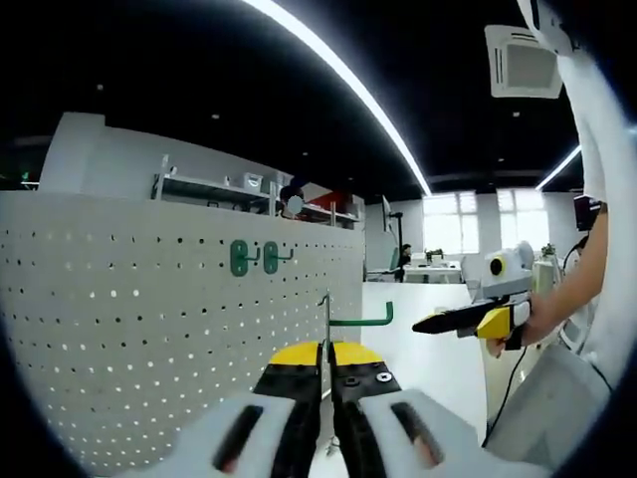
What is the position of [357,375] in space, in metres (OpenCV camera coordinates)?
(0.014, 0.050, 0.068)

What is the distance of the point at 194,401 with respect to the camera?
6.49 inches

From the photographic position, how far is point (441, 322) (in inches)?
8.80

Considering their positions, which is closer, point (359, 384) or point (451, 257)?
point (359, 384)

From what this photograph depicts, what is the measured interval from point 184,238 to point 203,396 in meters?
0.19

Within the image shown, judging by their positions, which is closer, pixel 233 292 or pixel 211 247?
pixel 211 247

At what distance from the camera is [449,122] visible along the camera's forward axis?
237.9 cm

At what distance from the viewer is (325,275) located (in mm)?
391

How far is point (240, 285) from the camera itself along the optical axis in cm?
24.4

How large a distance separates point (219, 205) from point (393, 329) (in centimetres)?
282.2

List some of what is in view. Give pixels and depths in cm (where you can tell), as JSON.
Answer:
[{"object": "green metal hook assembly", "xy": [351, 323]}, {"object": "white perforated pegboard mounting plate", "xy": [149, 330], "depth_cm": 14.5}]

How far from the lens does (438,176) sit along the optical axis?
426.4cm

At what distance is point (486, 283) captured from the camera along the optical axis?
0.23 meters

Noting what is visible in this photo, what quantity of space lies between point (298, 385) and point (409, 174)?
16.786 ft

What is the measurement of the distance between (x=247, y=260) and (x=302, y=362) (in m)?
0.19

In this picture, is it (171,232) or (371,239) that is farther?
(371,239)

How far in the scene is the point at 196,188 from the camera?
2064 mm

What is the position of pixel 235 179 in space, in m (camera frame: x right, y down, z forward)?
(-1.253, -0.929, 2.785)
